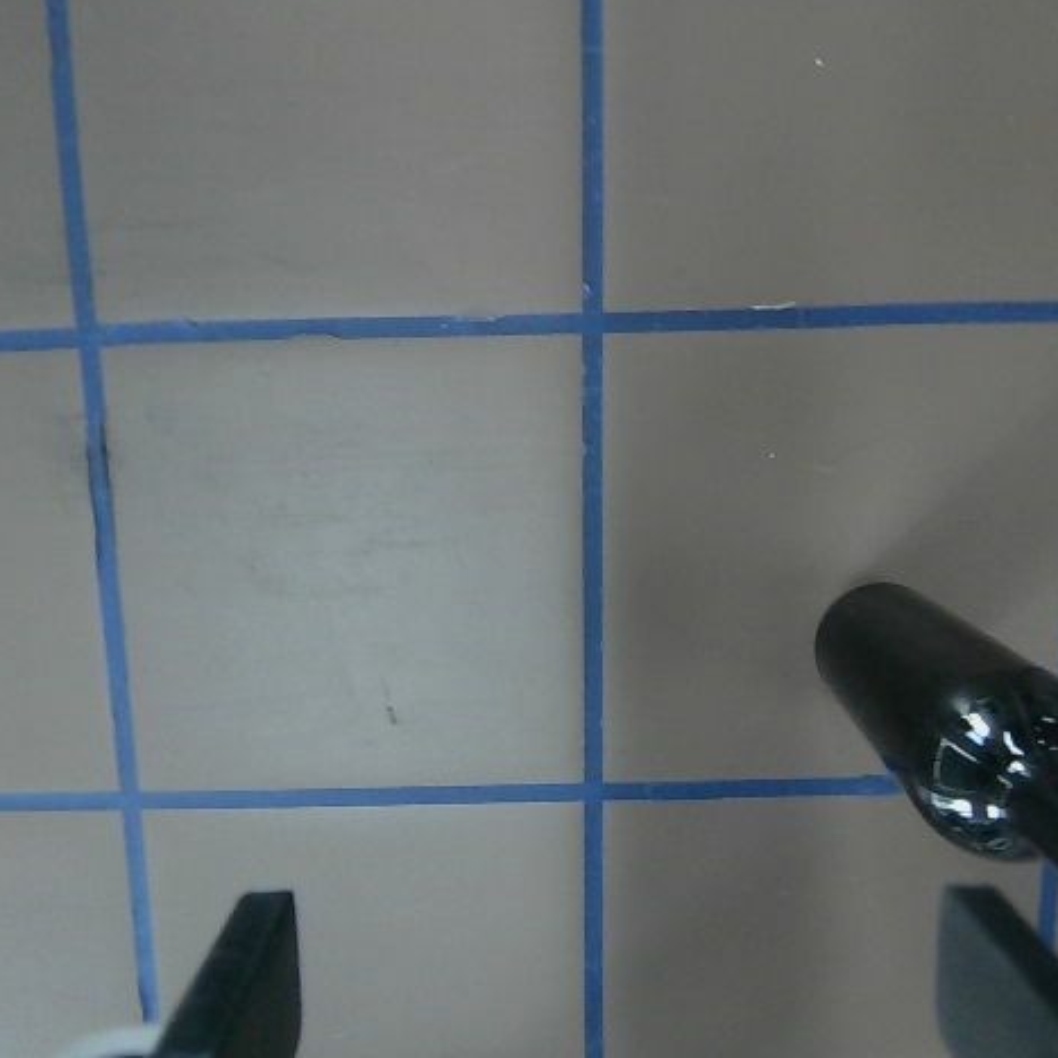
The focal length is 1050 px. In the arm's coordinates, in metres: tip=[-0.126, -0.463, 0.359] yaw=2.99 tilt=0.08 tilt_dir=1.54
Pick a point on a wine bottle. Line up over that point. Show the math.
Wine bottle: pixel (1000, 753)
Where the gripper would land: (547, 515)
Gap right in the picture ≈ 0.150 m
Gap up in the picture ≈ -0.054 m
Picture right, in the arm's axes = (cos(yaw), sin(yaw)) = (cos(2.99), sin(2.99)) = (-0.989, 0.151)
Picture up, in the arm's axes = (-sin(yaw), cos(yaw)) = (-0.151, -0.989)
Move = gap right × picture right + gap up × picture up = 0.150 × (-0.989, 0.151) + (-0.054) × (-0.151, -0.989) = (-0.140, 0.076) m
Goal = tip + move = (-0.126, -0.463) + (-0.140, 0.076) = (-0.266, -0.387) m
Length of the move = √((-0.140)² + 0.076²) = 0.159 m
Lined up to begin with (within 0.02 m)? 0.159 ≥ 0.02, so no
